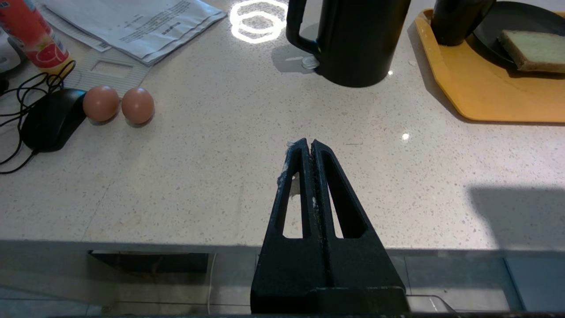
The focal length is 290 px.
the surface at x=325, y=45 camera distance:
452mm
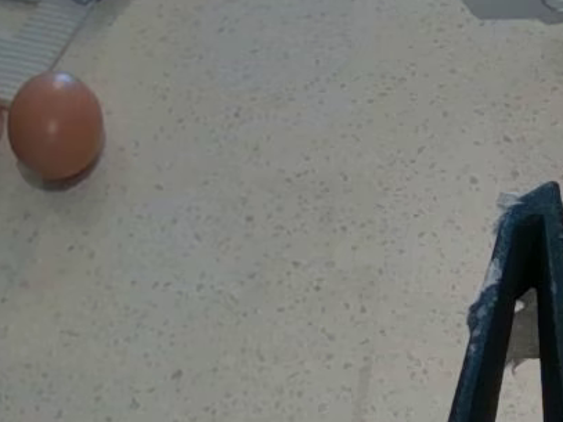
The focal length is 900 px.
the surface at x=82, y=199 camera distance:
501mm
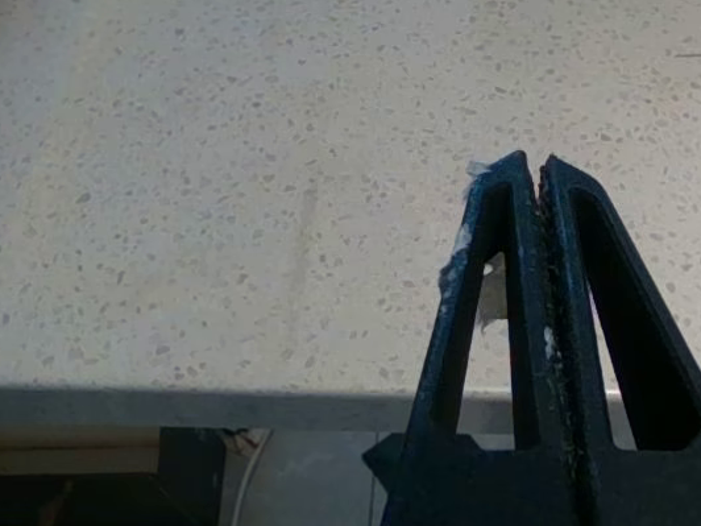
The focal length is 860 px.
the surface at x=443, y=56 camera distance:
356mm
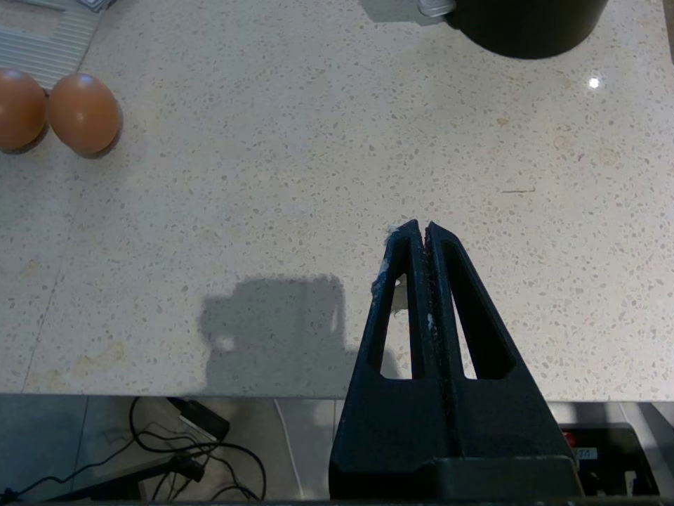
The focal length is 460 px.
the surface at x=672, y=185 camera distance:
325mm
